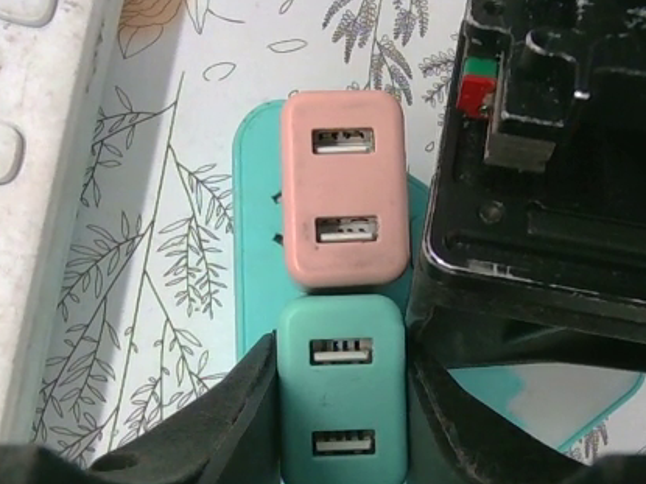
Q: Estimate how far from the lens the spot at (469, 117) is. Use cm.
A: 10.0 centimetres from the camera.
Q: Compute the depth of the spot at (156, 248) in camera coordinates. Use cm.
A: The camera is 19.3 centimetres from the spot at (156, 248).
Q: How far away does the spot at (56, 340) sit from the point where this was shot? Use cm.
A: Close to 18.4 centimetres.
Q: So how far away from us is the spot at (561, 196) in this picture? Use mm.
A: Close to 91 millimetres.
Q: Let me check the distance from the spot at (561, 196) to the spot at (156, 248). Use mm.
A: About 135 millimetres apart.
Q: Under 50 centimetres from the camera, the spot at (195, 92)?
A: Yes
